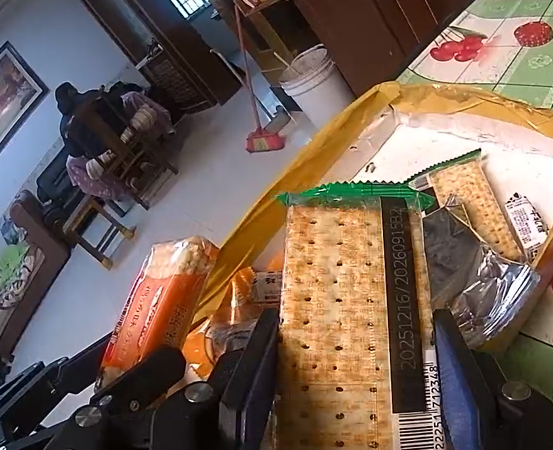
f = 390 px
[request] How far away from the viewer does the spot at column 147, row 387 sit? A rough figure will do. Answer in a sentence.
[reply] From where the picture was taken, the spot at column 147, row 387 is about 16 centimetres away.
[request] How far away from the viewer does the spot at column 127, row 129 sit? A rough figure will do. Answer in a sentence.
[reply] From where the picture was taken, the spot at column 127, row 129 is about 297 centimetres away.
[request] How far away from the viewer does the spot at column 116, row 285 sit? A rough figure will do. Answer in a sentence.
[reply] From where the picture was taken, the spot at column 116, row 285 is about 255 centimetres away.
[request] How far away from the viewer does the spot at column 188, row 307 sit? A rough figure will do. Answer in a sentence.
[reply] From where the picture was taken, the spot at column 188, row 307 is about 20 centimetres away.
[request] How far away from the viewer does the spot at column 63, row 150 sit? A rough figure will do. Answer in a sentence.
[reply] From where the picture was taken, the spot at column 63, row 150 is about 419 centimetres away.
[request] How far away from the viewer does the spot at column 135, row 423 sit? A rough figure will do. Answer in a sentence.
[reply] From where the picture was taken, the spot at column 135, row 423 is about 8 centimetres away.
